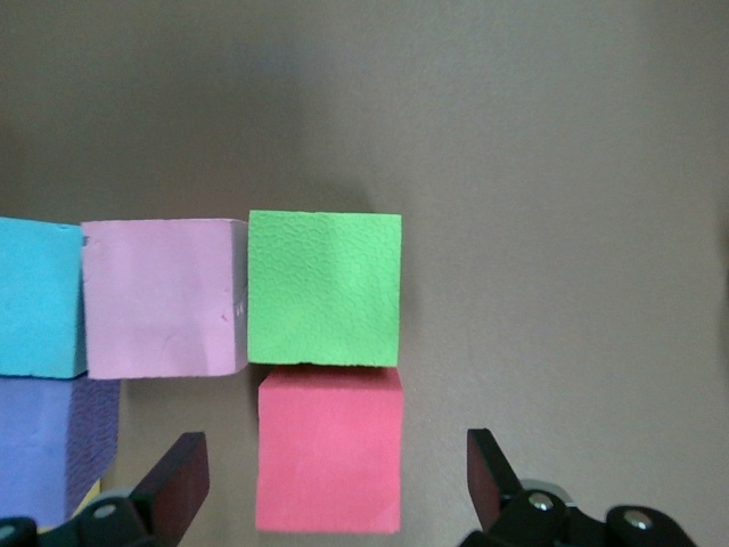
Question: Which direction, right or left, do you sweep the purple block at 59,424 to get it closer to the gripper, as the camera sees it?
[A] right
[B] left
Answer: A

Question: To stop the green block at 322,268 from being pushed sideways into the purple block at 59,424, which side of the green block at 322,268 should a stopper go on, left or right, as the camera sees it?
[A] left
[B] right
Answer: A

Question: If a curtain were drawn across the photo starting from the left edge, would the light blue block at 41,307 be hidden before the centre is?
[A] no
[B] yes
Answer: B

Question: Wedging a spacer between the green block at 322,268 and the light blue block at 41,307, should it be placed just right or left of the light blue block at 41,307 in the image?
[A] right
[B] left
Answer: A

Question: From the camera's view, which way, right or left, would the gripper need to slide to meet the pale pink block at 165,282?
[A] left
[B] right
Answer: A

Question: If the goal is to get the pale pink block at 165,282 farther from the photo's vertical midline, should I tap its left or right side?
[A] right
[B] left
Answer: A

